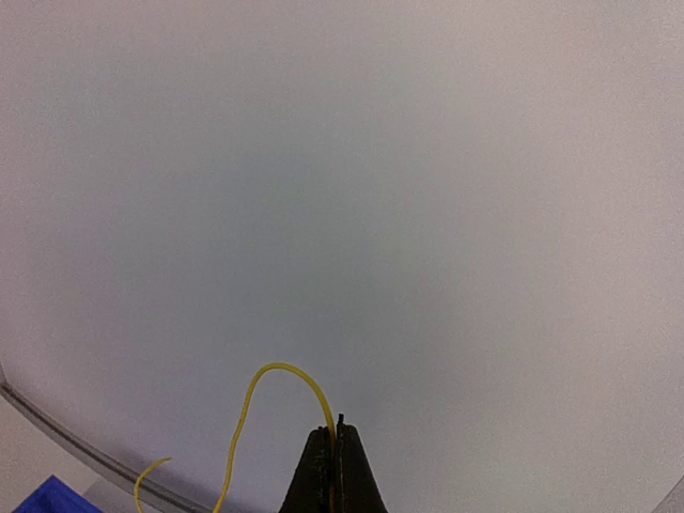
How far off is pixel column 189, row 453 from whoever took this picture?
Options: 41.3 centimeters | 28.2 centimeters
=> 41.3 centimeters
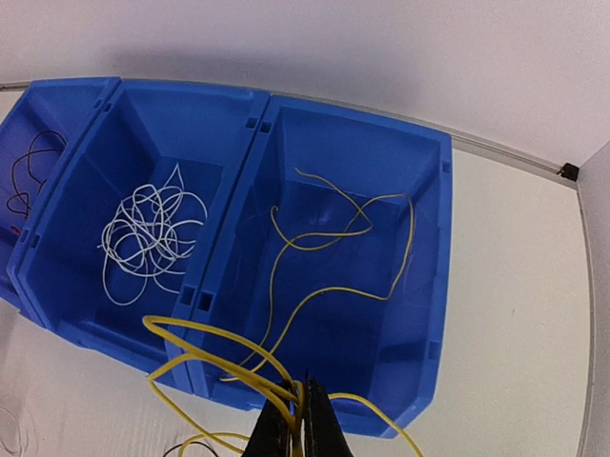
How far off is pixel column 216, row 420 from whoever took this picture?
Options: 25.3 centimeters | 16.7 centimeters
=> 25.3 centimeters
